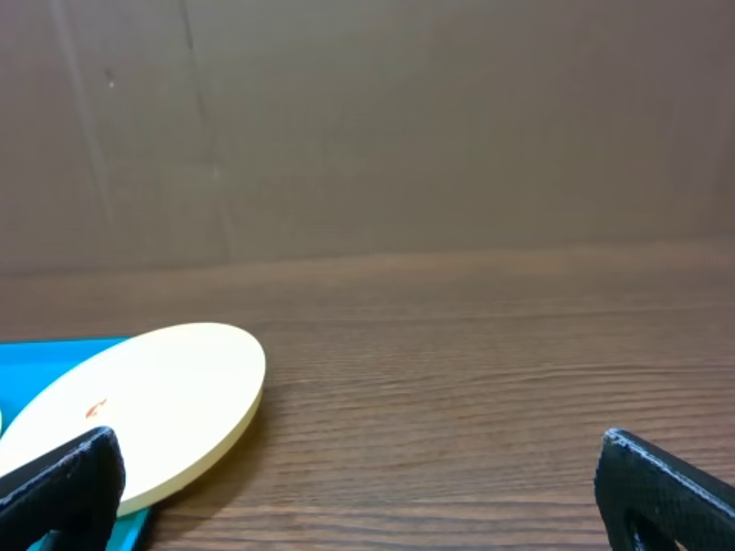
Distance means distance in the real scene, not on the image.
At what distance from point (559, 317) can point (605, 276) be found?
0.11 metres

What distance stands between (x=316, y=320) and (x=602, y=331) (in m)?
0.26

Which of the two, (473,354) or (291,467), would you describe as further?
(473,354)

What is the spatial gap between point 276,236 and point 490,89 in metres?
0.30

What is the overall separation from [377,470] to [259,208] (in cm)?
38.0

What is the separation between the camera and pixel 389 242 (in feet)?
2.05

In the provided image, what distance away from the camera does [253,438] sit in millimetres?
350

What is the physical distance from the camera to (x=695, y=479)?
0.07 metres

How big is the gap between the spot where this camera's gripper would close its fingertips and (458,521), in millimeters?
221

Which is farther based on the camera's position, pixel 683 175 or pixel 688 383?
pixel 683 175

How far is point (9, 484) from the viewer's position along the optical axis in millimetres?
68

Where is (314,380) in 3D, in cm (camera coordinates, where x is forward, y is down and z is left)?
(40.6, 8.6, 4.3)

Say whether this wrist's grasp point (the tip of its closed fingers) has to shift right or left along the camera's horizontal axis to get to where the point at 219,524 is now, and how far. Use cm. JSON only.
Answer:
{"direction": "left", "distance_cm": 8.5}

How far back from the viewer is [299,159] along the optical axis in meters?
0.58

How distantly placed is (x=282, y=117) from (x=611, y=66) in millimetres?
363

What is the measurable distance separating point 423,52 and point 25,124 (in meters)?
0.46

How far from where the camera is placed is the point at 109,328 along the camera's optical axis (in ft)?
1.65

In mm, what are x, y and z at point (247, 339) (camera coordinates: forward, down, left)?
(384, 49, 93)

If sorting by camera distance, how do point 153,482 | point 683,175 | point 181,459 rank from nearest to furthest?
point 153,482, point 181,459, point 683,175

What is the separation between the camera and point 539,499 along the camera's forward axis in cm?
29.2

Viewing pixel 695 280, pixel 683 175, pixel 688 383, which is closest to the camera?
pixel 688 383

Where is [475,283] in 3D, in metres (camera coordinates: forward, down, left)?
(0.542, 0.009, -0.117)

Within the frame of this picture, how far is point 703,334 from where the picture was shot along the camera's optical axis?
0.43 meters

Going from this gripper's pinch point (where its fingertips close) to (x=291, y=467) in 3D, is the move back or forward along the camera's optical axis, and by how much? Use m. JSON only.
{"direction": "forward", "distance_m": 0.230}

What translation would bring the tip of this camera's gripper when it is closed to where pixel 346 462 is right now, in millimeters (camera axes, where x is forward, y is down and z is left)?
(231, 89, 12)

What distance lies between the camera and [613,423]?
0.34m

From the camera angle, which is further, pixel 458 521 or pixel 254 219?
pixel 254 219
